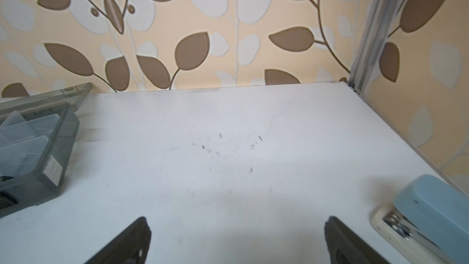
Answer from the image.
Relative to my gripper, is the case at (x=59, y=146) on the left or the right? left
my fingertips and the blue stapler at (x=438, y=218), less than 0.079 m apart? No.
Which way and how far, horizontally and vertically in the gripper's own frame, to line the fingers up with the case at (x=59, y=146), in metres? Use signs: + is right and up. (-0.271, -0.058)
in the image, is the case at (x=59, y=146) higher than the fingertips Yes.
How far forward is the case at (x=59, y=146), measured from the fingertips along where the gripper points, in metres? 0.165
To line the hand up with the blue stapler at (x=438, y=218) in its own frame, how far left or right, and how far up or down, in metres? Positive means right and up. (0.154, -0.031)
